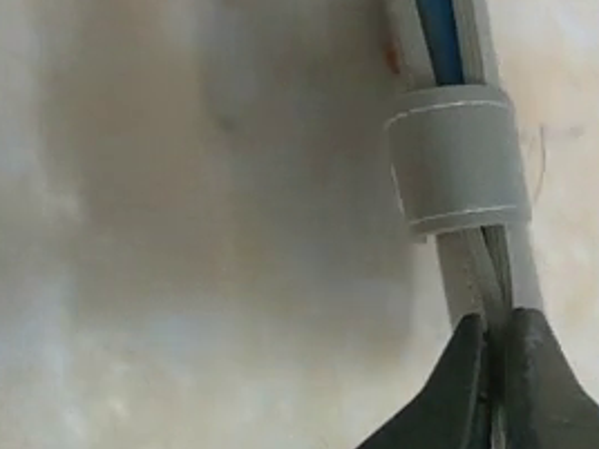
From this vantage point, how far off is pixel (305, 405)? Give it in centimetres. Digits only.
21.9
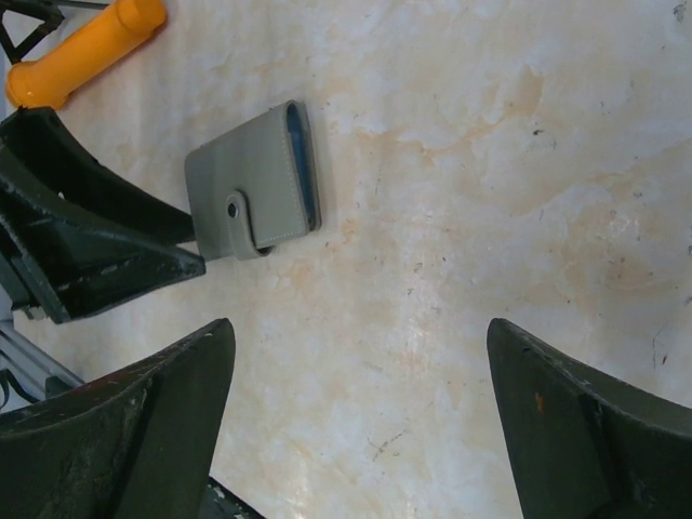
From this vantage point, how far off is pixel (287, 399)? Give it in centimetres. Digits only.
30.4
